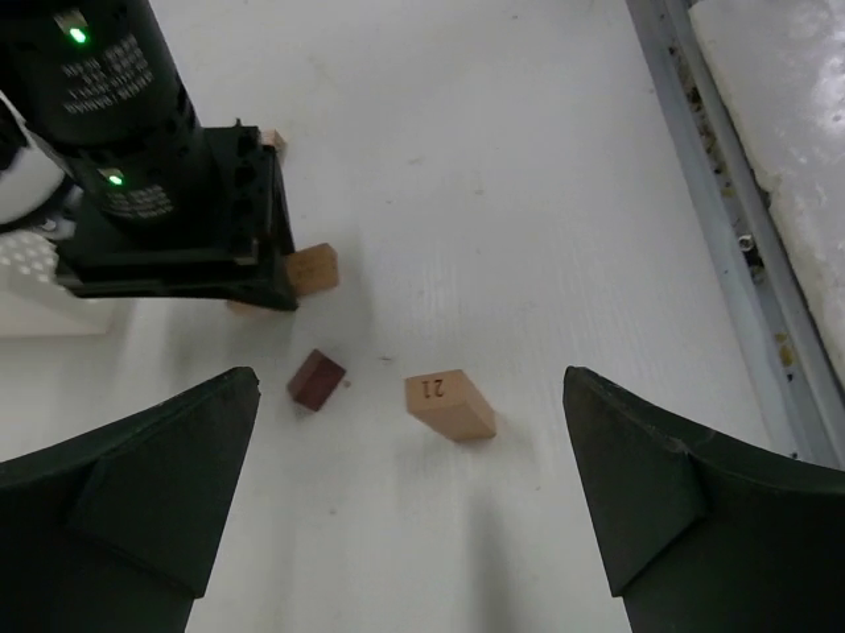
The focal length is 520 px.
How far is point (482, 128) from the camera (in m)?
0.34
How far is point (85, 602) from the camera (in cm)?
7.9
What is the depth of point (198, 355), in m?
0.34
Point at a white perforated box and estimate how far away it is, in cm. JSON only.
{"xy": [36, 309], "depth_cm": 33.1}
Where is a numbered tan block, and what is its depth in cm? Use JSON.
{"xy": [444, 401], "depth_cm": 20.2}
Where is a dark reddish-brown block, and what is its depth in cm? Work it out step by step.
Position in the image: (321, 375)
Edges: (299, 402), (331, 360)
Apparent span = √((331 − 299)² + (402 − 360)²) = 53 px
True span ≈ 2.9 cm
Depth = focal length × true span / apparent span = 520 × 2.9 / 53 = 28.5 cm
